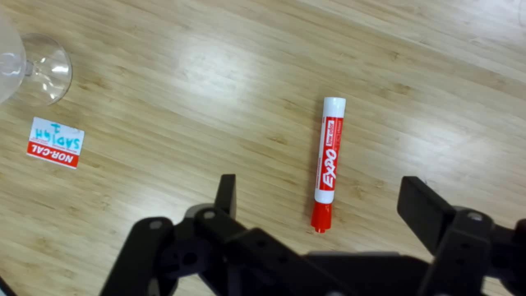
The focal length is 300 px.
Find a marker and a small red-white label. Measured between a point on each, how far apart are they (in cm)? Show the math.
Marker: pixel (328, 160), depth ~ 26.2 cm
Small red-white label: pixel (55, 142), depth ~ 28.7 cm
Gap in the image plane ~ 25.5 cm
Depth gap = 28.7 - 26.2 = 2.5 cm
Total distance = sqrt(gap in the image plane**2 + depth gap**2) = sqrt(25.5**2 + 2.5**2) = 25.6 cm
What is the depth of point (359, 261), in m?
0.094
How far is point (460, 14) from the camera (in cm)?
26.2
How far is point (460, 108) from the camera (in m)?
0.270
